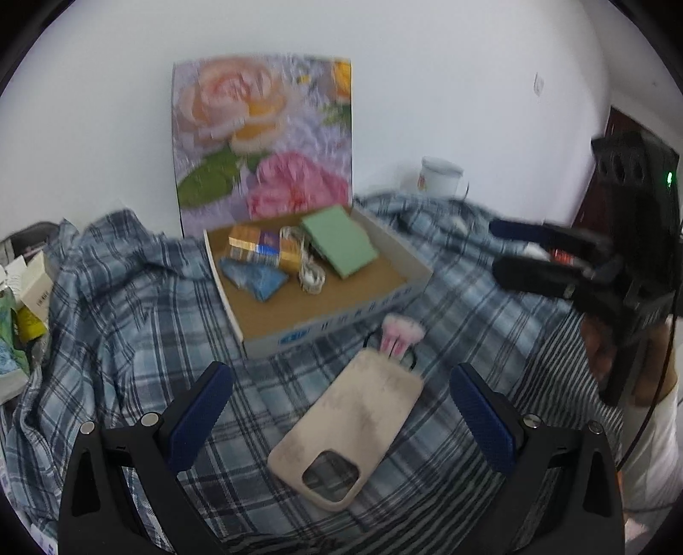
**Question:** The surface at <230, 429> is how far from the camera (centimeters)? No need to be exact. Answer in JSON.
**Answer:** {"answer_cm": 18}

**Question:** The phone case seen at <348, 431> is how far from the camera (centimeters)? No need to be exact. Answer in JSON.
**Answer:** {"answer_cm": 19}

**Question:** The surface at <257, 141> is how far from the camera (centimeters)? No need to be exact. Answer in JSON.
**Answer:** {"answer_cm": 34}

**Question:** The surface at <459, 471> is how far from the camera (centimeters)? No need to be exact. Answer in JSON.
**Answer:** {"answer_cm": 17}

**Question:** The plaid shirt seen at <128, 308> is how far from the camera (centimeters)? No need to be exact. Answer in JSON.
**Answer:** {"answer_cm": 24}

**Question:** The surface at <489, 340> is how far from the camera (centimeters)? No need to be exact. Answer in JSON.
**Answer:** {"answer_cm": 29}

